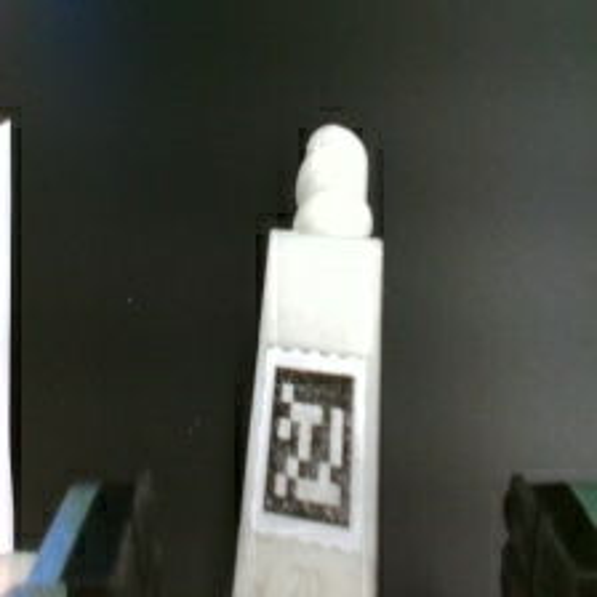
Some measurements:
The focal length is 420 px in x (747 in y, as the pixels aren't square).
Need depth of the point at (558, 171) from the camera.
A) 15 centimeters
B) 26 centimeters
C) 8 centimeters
A) 15 centimeters
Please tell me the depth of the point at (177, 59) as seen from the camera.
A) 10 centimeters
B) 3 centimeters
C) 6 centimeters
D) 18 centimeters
D) 18 centimeters
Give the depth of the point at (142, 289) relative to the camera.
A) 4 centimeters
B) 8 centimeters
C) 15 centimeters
C) 15 centimeters
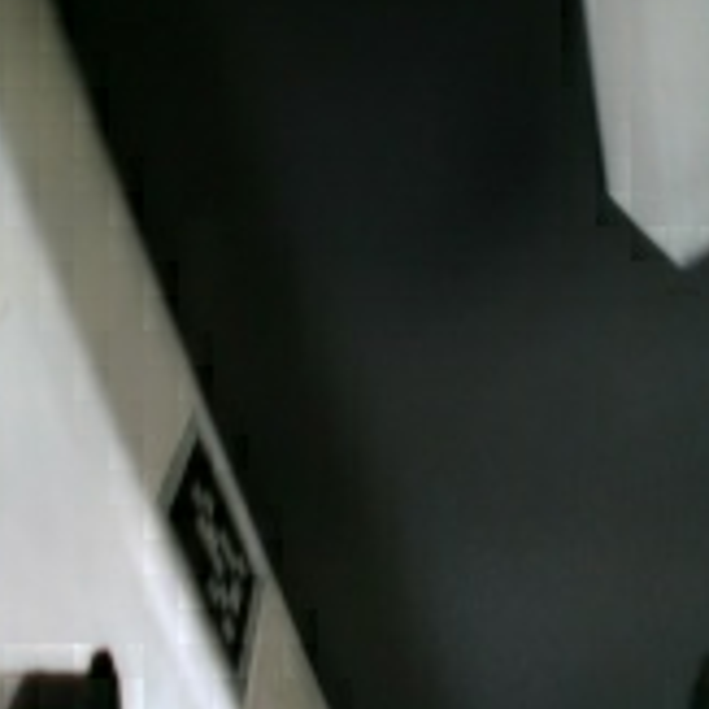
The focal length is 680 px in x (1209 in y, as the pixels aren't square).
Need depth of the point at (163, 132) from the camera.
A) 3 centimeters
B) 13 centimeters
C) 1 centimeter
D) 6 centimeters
B) 13 centimeters
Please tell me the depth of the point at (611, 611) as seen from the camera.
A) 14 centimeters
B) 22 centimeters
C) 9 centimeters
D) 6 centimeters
A) 14 centimeters
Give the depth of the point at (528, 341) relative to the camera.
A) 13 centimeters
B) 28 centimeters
A) 13 centimeters
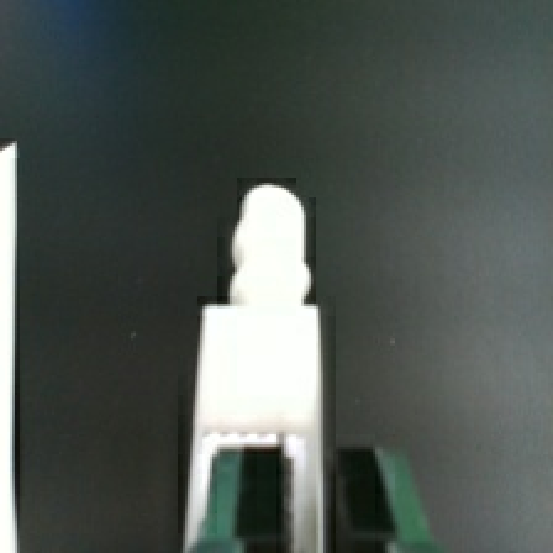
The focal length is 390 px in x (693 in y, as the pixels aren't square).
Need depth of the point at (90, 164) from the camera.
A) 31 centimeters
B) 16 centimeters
B) 16 centimeters
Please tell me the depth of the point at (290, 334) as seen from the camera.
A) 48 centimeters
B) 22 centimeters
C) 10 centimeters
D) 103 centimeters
C) 10 centimeters
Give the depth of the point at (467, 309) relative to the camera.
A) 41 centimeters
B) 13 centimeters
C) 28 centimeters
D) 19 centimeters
B) 13 centimeters
